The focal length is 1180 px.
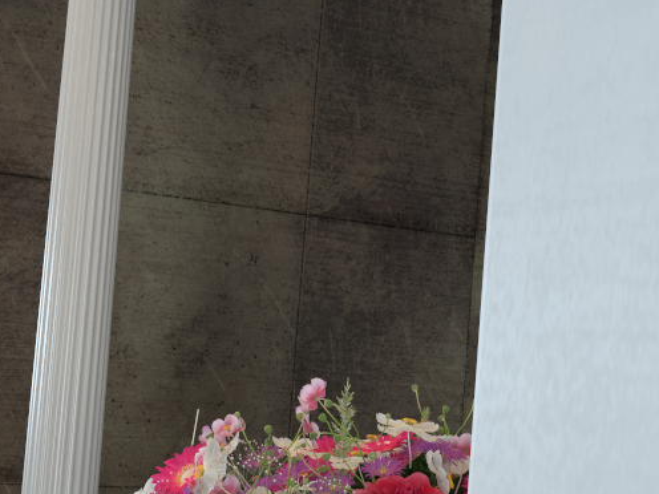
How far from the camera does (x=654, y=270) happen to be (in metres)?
0.29

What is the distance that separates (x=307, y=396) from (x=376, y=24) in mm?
3503

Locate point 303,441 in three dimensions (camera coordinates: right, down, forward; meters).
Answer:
(-0.03, 0.20, 1.22)

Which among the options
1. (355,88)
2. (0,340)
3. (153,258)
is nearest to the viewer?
(0,340)

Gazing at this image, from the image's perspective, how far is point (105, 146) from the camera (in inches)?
107

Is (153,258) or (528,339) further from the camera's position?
(153,258)

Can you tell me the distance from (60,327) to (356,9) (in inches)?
86.9

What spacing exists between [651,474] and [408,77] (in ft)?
14.2

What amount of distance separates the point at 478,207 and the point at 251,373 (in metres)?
1.15

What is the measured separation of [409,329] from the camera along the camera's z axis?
4490 millimetres

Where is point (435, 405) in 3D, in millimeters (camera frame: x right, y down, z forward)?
(407, 612, 4523)

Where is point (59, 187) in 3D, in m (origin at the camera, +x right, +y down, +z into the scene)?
(-0.62, -0.14, 2.71)

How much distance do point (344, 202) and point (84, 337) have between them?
1.87m

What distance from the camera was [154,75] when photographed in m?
4.09

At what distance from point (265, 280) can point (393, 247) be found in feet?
1.80

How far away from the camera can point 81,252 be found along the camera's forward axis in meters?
2.68

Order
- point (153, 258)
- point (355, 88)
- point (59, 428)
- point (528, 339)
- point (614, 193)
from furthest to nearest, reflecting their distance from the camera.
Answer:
1. point (355, 88)
2. point (153, 258)
3. point (59, 428)
4. point (528, 339)
5. point (614, 193)

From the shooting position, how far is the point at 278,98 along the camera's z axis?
4.30 meters

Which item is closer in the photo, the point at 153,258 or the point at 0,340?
the point at 0,340

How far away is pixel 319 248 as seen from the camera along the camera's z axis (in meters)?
4.34

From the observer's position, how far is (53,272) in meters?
2.68

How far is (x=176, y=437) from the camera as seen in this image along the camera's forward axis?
13.3 ft

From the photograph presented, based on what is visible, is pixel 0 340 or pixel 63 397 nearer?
pixel 63 397
